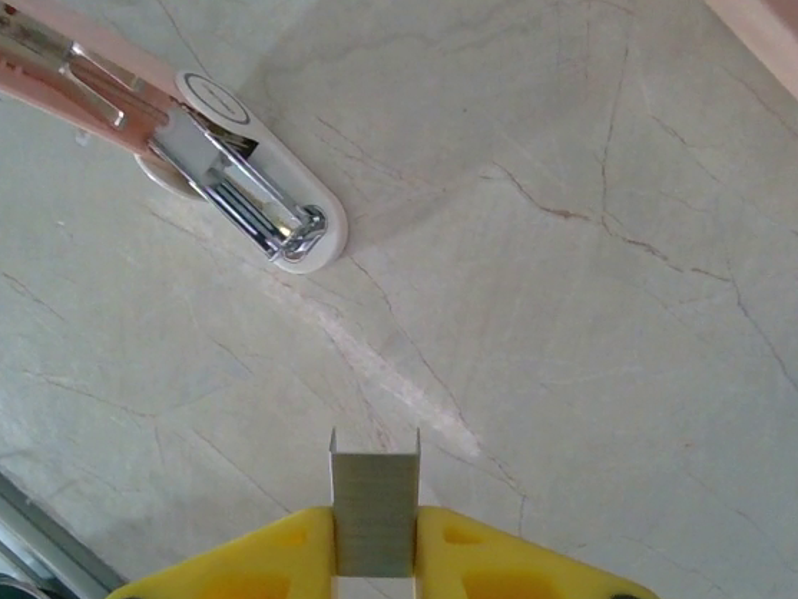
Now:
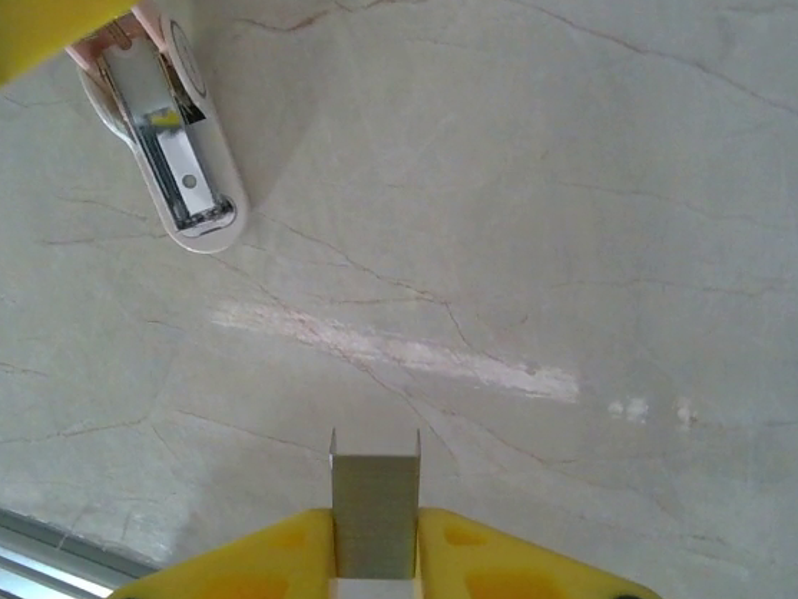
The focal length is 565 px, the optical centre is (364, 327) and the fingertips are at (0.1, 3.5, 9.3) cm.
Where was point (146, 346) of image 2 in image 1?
[199, 361]
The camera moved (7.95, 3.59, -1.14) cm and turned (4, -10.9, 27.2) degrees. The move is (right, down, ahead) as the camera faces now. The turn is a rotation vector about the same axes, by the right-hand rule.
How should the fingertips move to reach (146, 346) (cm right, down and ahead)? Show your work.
Match in image 1: (199, 361)
Lens distortion: small
With the camera's turn undone = (199, 361) rotated by (-4, 10.9, -27.2) degrees = (348, 443)
Disparity in x = 348 - 146 = 202 px
Pixels from centre = 348 - 364 = -16 px
Depth = (focal length * move right - pixels from centre * move ahead) / disparity = (565 * 7.95 - (-16) * (-1.14)) / 202 = (4491.75 - 18.24) / 202 = 4473.51 / 202 = 22.1 cm
Right of the camera = (x - centre x) * depth / focal length = (146 - 364) * 22.1 / 565 = -8.5 cm
Down from the camera = (y - centre y) * depth / focal length = (346 - 327) * 22.1 / 565 = 0.7 cm
From the fingertips = (right, down, depth) - fingertips = (-8.5, 0.7, 22.1) - (0.1, 3.5, 9.3) = (-8.6, -2.8, 12.8) cm
If I closed now, would that point be between the fingertips? no
